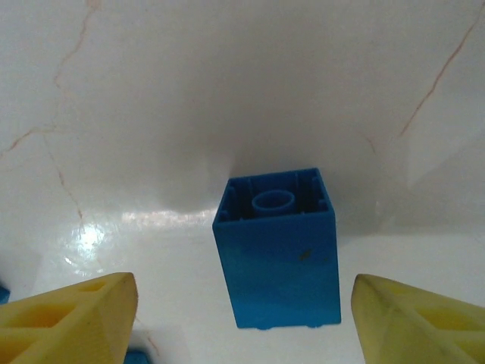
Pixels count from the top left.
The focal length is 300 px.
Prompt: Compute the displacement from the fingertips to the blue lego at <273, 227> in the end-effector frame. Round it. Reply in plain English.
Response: Reaching the blue lego at <273, 227> means the fingers travel 1 centimetre to the right, 3 centimetres up and 1 centimetre back.

